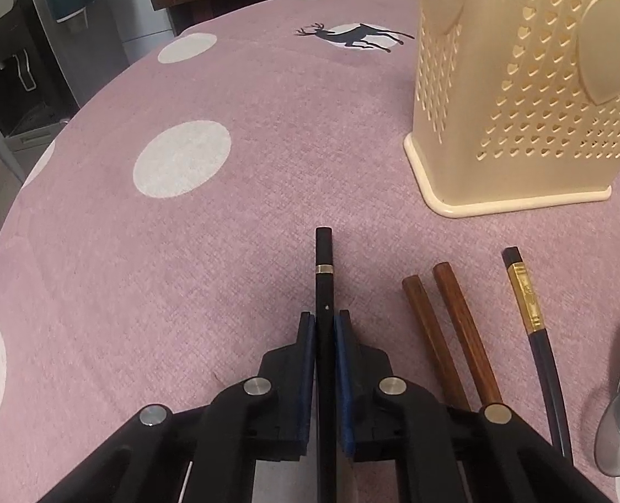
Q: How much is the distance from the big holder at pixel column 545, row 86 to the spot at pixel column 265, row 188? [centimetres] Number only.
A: 13.9
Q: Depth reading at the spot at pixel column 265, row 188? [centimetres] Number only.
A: 17.4
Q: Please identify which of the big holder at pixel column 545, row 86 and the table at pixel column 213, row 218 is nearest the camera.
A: big holder
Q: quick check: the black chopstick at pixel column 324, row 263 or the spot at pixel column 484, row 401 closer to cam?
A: spot at pixel column 484, row 401
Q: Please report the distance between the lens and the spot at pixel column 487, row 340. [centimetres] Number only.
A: 12.0
